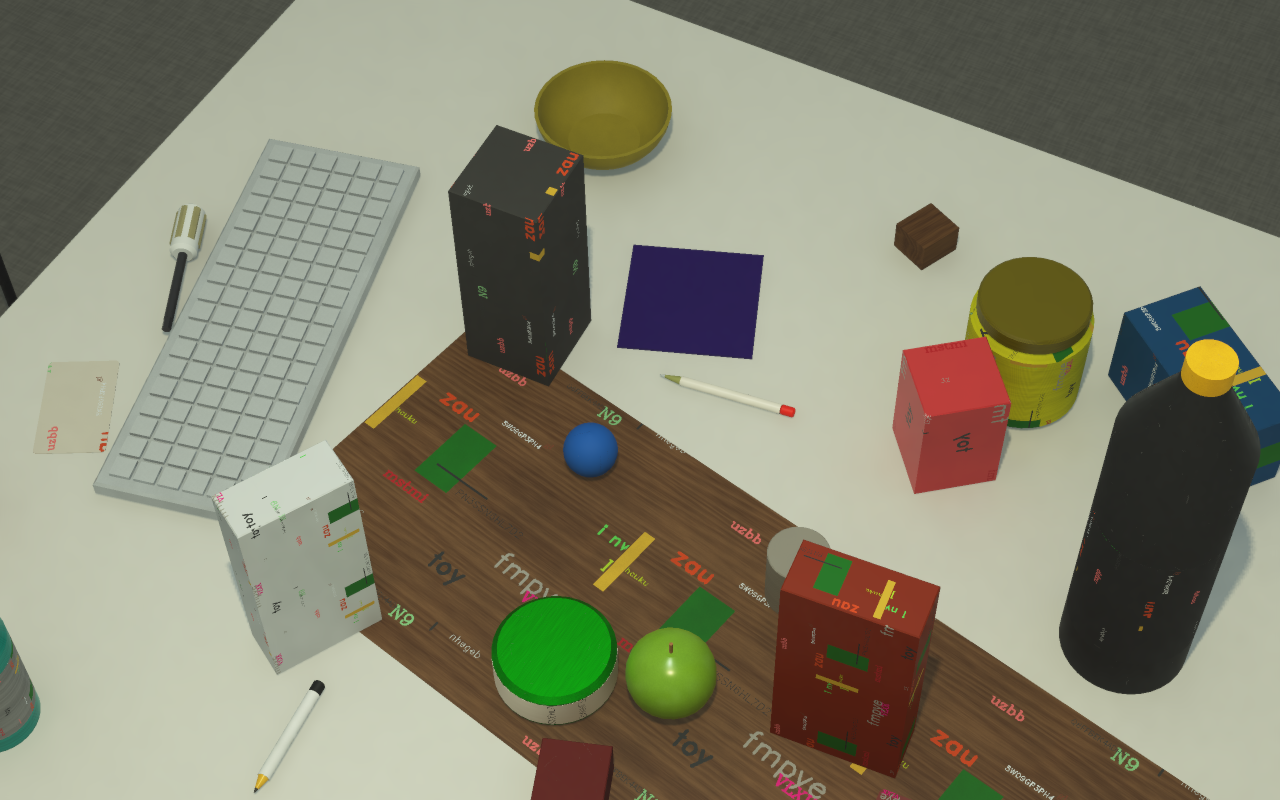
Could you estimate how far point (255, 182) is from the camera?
174.2cm

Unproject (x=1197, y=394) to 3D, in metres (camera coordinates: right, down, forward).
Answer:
(0.322, -0.003, 1.249)

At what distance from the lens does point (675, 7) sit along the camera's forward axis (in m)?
3.103

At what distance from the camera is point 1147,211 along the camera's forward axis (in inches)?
68.11

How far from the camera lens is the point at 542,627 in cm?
146.2

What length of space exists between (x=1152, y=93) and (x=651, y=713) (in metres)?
1.816

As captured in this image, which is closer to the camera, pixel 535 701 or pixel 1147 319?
pixel 535 701

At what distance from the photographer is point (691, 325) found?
1.662 meters

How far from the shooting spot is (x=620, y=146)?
5.824 feet

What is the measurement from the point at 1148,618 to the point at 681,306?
462 millimetres

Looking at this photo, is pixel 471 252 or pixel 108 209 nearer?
pixel 471 252

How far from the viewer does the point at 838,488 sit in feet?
5.154

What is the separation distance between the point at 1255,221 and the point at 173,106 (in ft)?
4.837

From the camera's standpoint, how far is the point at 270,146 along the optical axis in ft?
5.794

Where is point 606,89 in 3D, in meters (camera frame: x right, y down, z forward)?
(-0.028, -0.258, 1.796)

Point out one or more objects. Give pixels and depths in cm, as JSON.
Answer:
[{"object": "bowl", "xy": [604, 112], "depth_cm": 179.8}, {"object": "bottle", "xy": [1160, 524], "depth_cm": 130.6}]

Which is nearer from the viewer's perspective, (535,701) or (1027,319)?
(535,701)

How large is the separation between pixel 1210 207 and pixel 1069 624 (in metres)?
1.528
